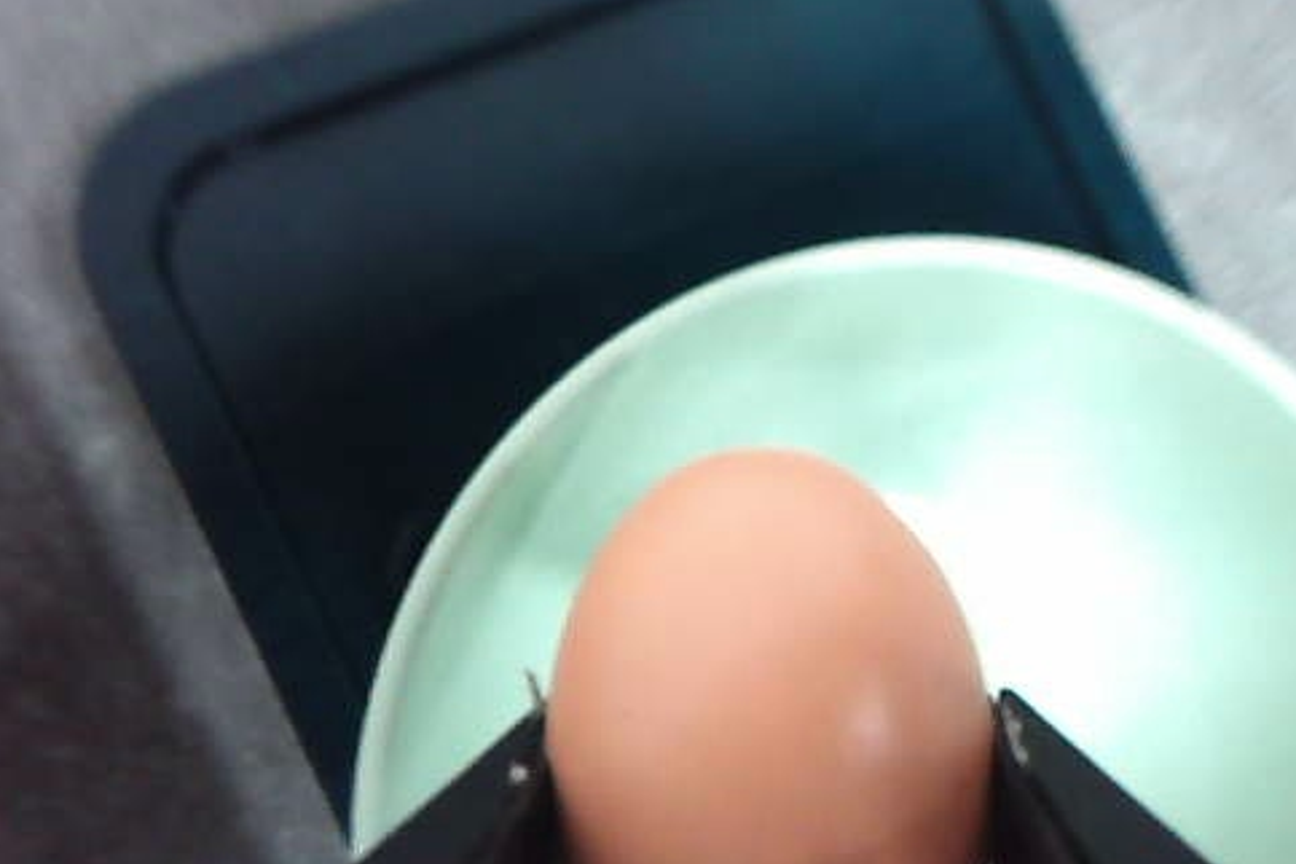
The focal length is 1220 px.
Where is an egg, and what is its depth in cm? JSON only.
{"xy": [771, 707], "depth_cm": 9.7}
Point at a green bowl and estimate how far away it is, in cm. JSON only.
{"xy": [1184, 559], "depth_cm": 17.9}
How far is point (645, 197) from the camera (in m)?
0.203
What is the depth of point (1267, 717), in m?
0.175
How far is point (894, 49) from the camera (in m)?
0.212
